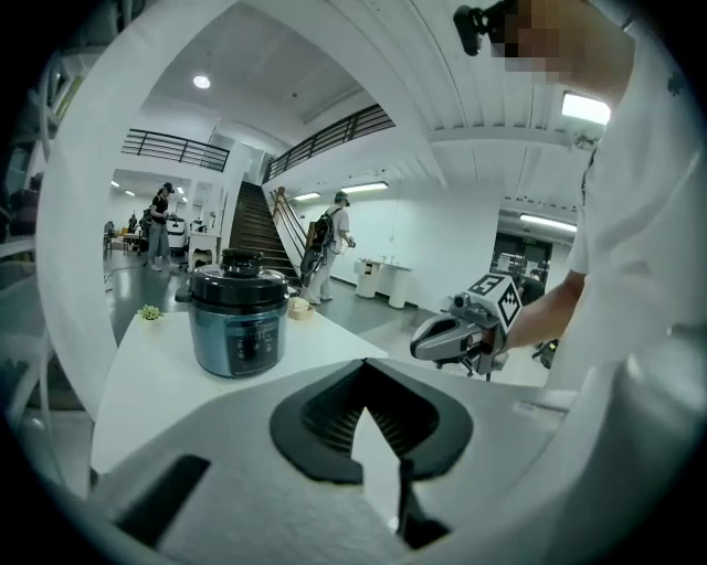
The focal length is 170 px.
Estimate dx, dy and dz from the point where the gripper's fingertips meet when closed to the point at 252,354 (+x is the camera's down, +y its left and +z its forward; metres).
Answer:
(0.104, 0.228, 0.185)

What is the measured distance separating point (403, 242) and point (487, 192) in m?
1.840

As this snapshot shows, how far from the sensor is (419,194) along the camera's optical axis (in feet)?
10.071

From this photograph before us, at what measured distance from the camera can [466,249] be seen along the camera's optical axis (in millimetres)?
2583

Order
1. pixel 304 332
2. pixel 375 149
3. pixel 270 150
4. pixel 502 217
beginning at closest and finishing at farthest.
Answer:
pixel 304 332 → pixel 375 149 → pixel 502 217 → pixel 270 150

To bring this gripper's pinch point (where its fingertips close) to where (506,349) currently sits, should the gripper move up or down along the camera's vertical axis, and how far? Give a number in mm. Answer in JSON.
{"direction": "down", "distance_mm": 68}

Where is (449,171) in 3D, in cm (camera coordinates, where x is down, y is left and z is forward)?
(-188.3, -158.0, 240.5)

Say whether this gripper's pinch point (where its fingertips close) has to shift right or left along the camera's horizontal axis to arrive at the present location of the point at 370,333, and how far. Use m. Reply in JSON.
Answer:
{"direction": "right", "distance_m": 0.141}

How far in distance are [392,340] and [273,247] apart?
3.097m

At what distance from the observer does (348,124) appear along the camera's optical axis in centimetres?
271.3

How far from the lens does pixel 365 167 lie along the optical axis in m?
2.971

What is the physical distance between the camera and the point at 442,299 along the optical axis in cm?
283.1

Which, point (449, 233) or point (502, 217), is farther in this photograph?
point (502, 217)

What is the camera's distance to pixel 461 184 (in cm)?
256.0

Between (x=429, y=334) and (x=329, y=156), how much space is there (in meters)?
3.760

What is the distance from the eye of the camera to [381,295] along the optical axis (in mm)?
3562

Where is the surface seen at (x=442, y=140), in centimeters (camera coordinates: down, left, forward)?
(-170.6, -103.1, 156.7)

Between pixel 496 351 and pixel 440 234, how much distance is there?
3.100m

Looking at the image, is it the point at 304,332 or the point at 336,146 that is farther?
the point at 336,146

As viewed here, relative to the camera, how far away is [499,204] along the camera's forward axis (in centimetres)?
219.6

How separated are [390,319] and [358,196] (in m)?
3.142

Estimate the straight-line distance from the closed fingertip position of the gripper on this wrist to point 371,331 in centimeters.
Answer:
197.1

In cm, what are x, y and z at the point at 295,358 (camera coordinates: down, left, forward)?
(24.1, 19.1, 46.1)

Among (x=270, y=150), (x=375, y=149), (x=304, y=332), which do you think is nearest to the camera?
(x=304, y=332)

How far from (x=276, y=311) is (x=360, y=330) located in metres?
1.692

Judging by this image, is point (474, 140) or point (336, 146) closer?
point (474, 140)

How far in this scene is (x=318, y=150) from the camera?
10.811ft
